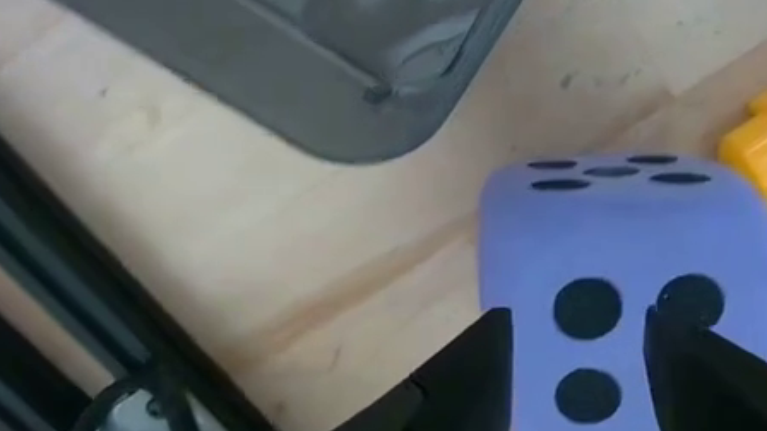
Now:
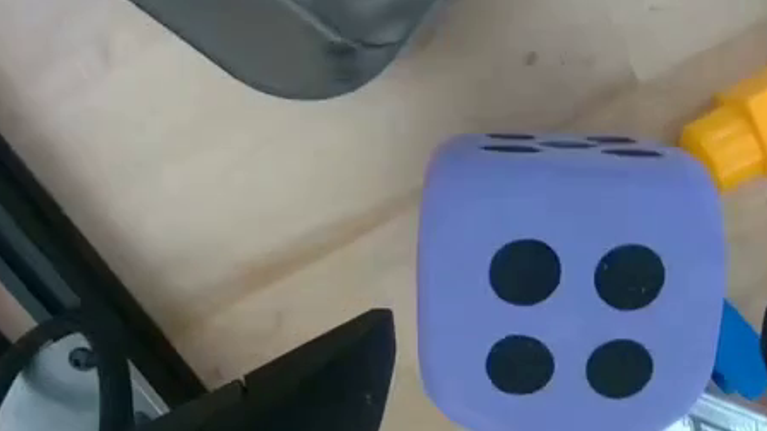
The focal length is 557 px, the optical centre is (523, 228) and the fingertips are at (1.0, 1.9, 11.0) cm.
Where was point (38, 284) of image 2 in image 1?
[111, 341]
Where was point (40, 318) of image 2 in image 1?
[118, 375]
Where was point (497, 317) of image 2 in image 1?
[563, 353]
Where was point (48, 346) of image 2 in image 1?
[122, 400]
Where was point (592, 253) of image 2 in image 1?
[652, 286]
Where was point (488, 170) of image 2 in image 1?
[542, 210]
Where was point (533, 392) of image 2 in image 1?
[601, 420]
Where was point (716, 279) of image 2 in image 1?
out of view
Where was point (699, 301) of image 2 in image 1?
[760, 321]
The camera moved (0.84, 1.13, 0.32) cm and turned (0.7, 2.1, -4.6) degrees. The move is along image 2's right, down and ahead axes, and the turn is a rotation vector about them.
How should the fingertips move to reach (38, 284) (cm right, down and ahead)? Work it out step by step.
Match in image 1: (111, 341)
Lens distortion: small
With the camera's turn undone = (111, 341) rotated by (-0.7, -2.1, 4.6) degrees = (69, 316)
Parallax in y = 316 - 284 = 32 px
Pixels from centre = 316 - 228 = 88 px
Depth = (focal length × move down - pixels from centre × move ahead) / parallax = (557 × 1.13 - 88 × 0.32) / 32 = (629.41 - 28.16) / 32 = 601.25 / 32 = 18.8 cm
Right of the camera ≈ -16.6 cm
Down from the camera ≈ 1.9 cm
From the fingertips = (right, down, depth) - fingertips = (-16.6, 1.9, 18.8) - (1.0, 1.9, 11.0) = (-17.6, 0.0, 7.8) cm
If I closed now, would that point be between the fingertips? no
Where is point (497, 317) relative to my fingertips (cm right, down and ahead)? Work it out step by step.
Match in image 1: (563, 353)
Lens distortion: small
With the camera's turn undone = (563, 353) rotated by (-0.7, -2.1, 4.6) degrees = (532, 362)
Parallax in y = 362 - 317 = 45 px
Pixels from centre = 362 - 228 = 134 px
Depth = (focal length × move down - pixels from centre × move ahead) / parallax = (557 × 1.13 - 134 × 0.32) / 45 = (629.41 - 42.88) / 45 = 586.53 / 45 = 13.0 cm
Right of the camera = (x - centre x) × depth / focal length = (497 - 523) × 13.0 / 557 = -0.6 cm
Down from the camera = (y - centre y) × depth / focal length = (317 - 228) × 13.0 / 557 = 2.1 cm
From the fingertips = (right, down, depth) - fingertips = (-0.6, 2.1, 13.0) - (1.0, 1.9, 11.0) = (-1.6, 0.2, 2.0) cm
If I closed now, would that point be between the fingertips? no
